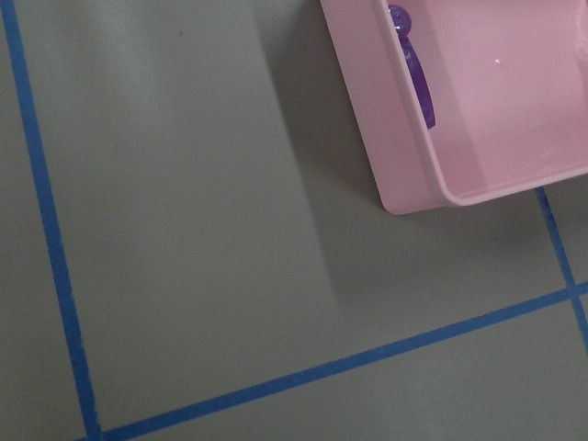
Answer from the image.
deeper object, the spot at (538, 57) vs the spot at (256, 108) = the spot at (538, 57)
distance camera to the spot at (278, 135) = 34.0 cm
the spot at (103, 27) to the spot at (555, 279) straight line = 42.7 cm
